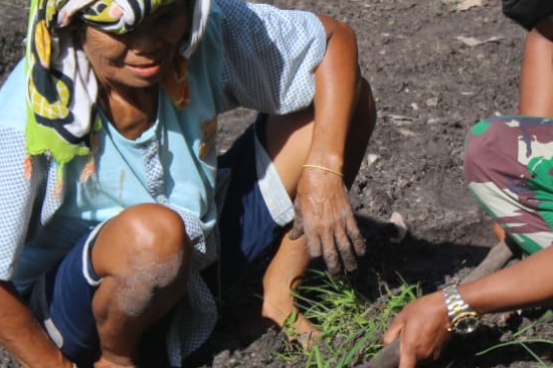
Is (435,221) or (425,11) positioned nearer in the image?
(435,221)

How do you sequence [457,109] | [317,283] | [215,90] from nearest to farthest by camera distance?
[215,90]
[317,283]
[457,109]

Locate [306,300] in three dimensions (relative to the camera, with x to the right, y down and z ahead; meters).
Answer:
(0.08, 0.31, 3.38)

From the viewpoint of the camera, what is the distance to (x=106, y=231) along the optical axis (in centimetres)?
282

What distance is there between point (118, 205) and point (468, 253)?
1223mm

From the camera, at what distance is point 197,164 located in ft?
9.75

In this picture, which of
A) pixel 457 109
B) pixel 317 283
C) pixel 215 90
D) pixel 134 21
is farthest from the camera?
pixel 457 109

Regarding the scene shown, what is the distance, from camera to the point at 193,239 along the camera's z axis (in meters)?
2.98

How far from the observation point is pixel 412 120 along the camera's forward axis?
429 cm

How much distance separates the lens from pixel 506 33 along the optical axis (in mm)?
4861

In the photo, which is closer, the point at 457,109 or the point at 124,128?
the point at 124,128

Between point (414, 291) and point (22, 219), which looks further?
point (414, 291)

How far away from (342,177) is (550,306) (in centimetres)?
58

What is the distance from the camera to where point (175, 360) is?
3171mm

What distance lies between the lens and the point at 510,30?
16.0 feet

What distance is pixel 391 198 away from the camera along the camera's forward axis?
12.6ft

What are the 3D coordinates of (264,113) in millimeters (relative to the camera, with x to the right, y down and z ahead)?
(-29, -178, 3193)

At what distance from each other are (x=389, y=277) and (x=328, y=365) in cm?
55

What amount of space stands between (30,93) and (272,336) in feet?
3.48

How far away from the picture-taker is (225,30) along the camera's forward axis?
2.93 m

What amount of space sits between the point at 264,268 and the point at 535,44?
99 centimetres

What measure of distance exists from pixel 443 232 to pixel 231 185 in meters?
0.80

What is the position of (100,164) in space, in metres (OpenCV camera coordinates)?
(-0.39, -0.04, 2.85)
